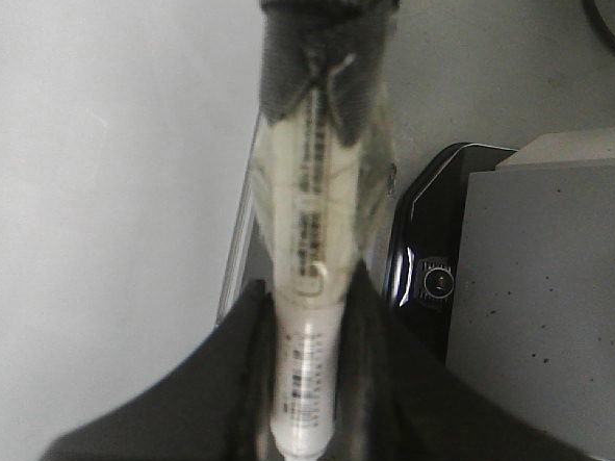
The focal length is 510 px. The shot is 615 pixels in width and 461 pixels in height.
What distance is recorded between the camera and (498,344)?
69.4 cm

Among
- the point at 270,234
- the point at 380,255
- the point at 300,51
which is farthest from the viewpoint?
the point at 380,255

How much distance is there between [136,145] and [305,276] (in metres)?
0.21

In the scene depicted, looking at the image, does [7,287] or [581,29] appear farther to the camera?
[581,29]

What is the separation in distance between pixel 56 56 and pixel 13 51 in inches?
0.79

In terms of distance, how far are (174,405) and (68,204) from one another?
212 millimetres

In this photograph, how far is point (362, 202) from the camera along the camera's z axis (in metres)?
0.10

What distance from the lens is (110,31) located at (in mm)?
259

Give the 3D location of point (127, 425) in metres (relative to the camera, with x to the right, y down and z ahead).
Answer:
(-0.022, 0.024, 0.065)

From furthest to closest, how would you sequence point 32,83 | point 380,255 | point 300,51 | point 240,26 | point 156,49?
point 380,255 > point 240,26 > point 156,49 > point 32,83 > point 300,51

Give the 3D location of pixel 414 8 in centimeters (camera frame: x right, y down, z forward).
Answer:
(23.3, -48.1, 108.8)

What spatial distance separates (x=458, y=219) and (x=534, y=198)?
0.23 metres

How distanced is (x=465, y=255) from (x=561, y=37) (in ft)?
1.93

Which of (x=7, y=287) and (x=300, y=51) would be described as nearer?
(x=300, y=51)

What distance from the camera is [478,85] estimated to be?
3.503 ft

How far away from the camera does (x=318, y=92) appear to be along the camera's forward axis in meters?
0.09

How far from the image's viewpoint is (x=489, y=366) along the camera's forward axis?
27.87 inches

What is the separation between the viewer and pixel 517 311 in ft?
2.19

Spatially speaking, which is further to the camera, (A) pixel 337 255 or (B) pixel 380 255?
(B) pixel 380 255

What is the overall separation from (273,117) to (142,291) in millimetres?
232

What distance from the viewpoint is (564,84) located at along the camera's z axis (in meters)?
1.06

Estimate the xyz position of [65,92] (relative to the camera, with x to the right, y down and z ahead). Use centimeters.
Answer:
(-11.7, -6.7, 24.5)

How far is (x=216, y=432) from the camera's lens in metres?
0.06
